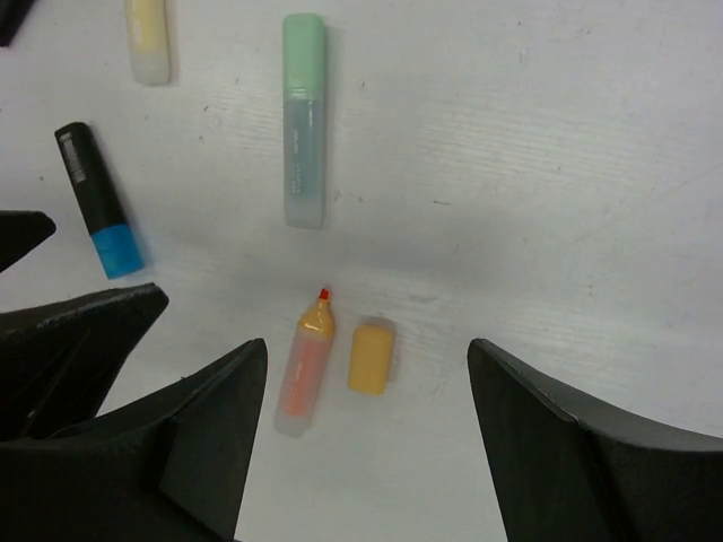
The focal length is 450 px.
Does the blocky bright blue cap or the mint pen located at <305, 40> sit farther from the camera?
the blocky bright blue cap
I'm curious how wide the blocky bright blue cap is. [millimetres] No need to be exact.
~25 mm
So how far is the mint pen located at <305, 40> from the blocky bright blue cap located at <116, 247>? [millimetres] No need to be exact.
~180 mm
